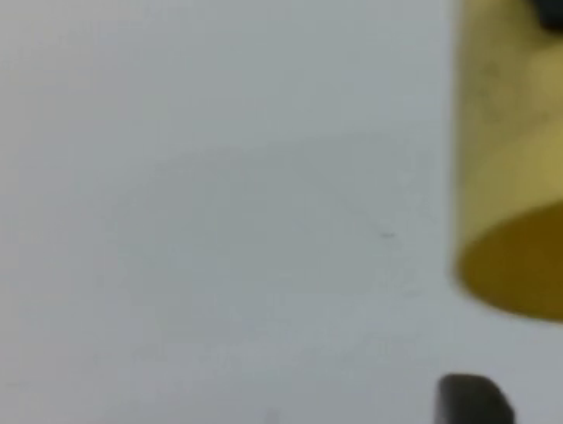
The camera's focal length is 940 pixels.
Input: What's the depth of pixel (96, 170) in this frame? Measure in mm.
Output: 493mm
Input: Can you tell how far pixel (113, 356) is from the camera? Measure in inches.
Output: 20.3in
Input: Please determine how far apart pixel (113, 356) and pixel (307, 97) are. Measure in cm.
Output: 18.6cm
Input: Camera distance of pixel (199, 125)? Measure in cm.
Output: 52.2cm
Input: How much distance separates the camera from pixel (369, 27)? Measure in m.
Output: 0.572m
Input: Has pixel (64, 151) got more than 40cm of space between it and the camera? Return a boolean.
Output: true
